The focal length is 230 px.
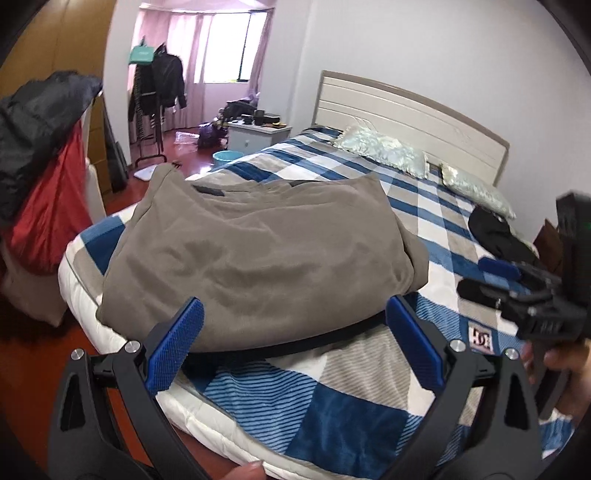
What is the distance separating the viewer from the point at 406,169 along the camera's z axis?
57.25 inches

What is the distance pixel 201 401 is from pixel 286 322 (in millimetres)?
178

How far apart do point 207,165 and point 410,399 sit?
252.2cm

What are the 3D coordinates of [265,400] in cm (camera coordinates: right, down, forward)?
(-3.6, 21.0, 24.3)

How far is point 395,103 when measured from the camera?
153.9 cm

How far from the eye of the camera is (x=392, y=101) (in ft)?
5.061

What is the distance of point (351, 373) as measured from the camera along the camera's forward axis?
30.2 centimetres

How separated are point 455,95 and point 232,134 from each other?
2097 mm

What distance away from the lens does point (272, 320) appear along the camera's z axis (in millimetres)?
242

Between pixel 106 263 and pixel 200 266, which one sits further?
pixel 106 263

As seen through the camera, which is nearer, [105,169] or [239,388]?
[239,388]

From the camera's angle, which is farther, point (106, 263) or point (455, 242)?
point (455, 242)

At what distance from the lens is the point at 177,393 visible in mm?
235

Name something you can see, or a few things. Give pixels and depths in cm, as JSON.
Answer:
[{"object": "bed", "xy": [425, 229], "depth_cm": 81.4}]

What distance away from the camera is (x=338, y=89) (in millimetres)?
1684

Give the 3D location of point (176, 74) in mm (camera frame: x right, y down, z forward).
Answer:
(-1282, -1807, 1735)

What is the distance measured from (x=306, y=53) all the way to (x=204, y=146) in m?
1.762

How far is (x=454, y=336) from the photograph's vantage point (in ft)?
1.302
